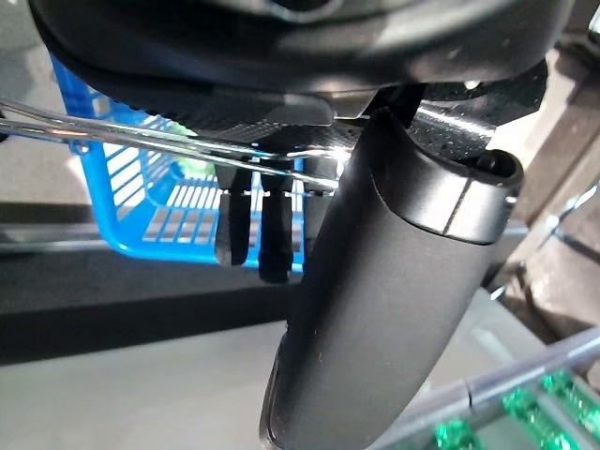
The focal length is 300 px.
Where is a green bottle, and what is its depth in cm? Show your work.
Position in the image: (521, 407)
Edge pixels: (529, 433), (549, 415)
Size in pixels = √((549 − 529)² + (433 − 415)²) = 27 px
True size ≈ 5.2 cm
Depth = focal length × true size ÷ size in pixels = 300 × 5.2 ÷ 27 = 57.8 cm
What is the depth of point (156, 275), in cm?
63.5
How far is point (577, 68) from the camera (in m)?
0.940
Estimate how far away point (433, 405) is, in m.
0.496
